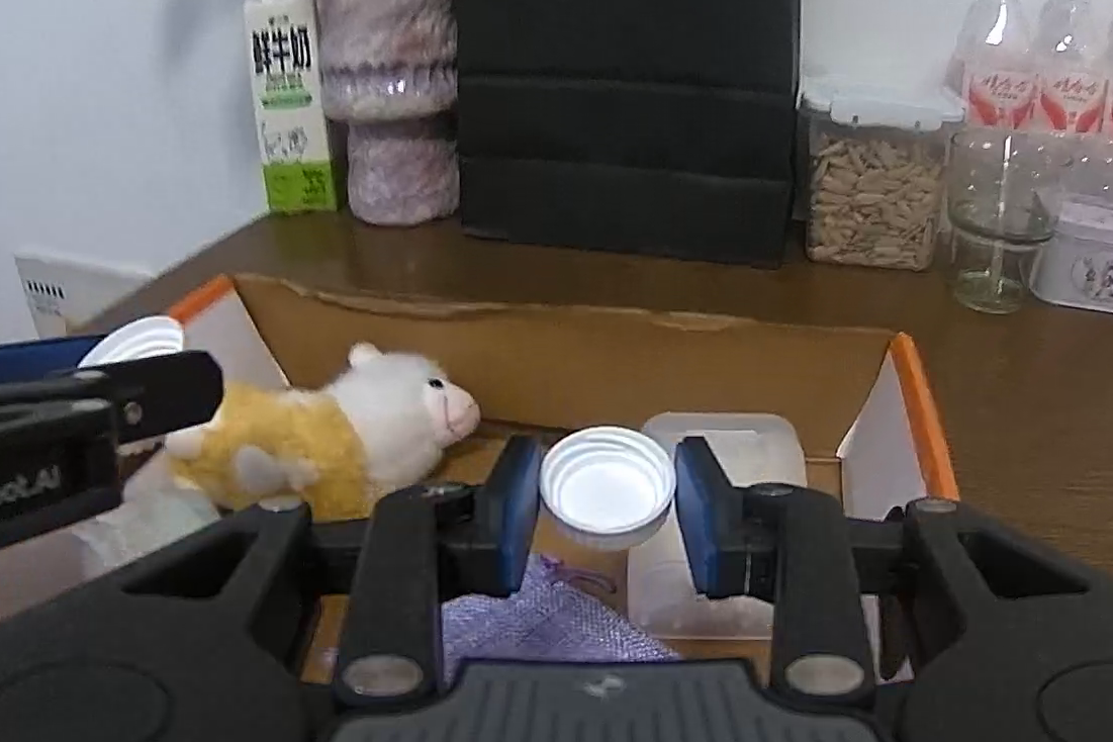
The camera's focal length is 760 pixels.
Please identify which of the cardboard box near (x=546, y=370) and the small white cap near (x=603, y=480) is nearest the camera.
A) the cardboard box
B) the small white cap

B

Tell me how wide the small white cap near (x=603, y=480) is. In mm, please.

23 millimeters

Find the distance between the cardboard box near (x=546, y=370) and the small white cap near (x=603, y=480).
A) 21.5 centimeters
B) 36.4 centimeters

A

